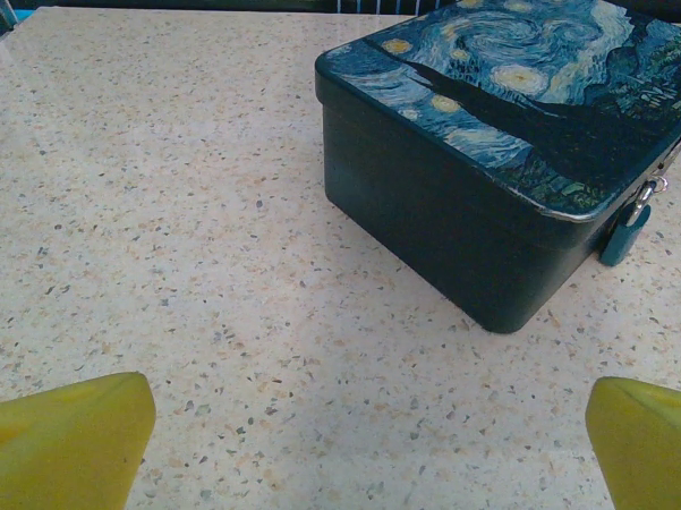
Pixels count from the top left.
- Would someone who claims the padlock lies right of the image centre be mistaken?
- no
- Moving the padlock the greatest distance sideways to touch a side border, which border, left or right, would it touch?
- left
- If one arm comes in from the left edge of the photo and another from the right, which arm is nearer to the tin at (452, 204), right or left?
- right
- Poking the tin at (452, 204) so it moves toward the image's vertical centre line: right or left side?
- right
